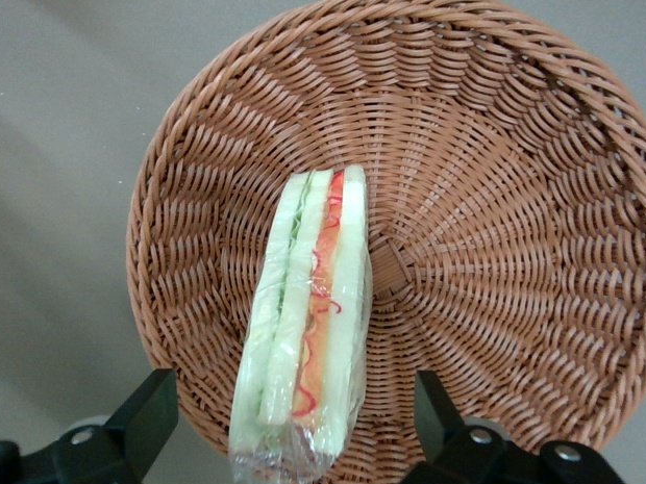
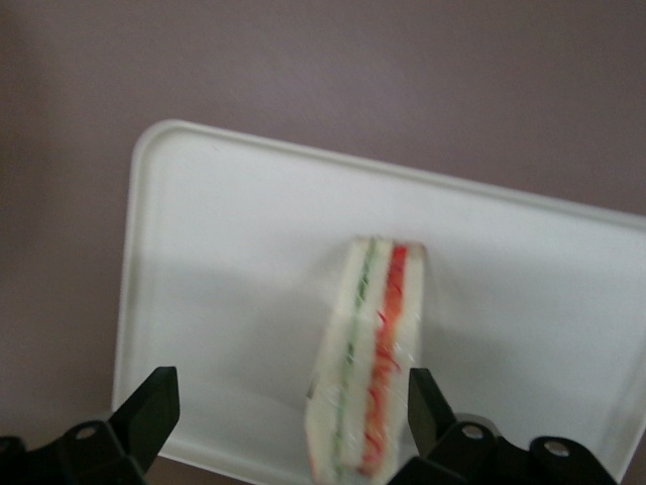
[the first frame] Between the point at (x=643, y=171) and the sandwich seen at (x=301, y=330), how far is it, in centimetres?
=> 17.5 cm.
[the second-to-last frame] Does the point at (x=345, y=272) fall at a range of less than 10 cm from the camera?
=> No.
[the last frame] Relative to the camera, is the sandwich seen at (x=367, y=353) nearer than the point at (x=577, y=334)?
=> Yes.
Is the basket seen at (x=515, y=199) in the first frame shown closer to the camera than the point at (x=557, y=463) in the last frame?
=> No.
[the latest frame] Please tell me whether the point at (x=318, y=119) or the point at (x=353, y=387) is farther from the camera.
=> The point at (x=318, y=119).
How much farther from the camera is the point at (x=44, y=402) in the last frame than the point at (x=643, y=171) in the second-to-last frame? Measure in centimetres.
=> 15.6 cm.
